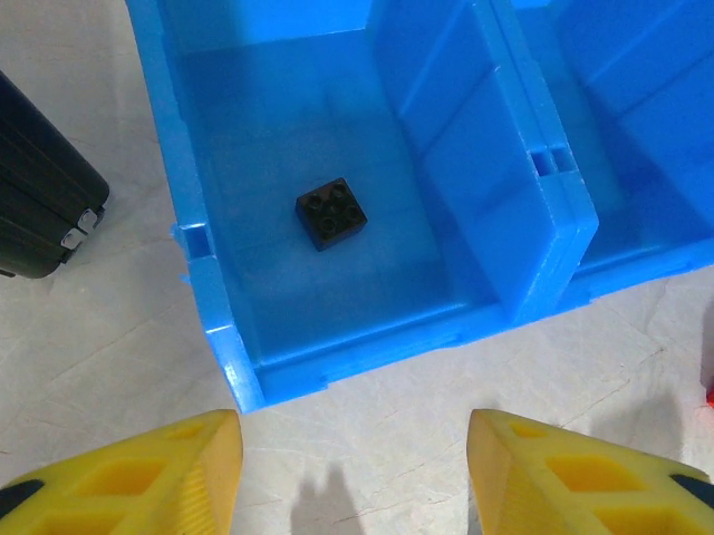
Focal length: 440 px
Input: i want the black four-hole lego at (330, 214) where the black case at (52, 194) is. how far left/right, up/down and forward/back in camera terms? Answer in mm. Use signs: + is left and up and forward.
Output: (121, 1, -65)
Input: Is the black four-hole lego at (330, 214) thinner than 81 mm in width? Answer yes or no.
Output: yes
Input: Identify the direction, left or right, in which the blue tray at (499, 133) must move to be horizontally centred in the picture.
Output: left
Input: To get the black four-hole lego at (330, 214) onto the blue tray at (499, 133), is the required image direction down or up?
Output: up
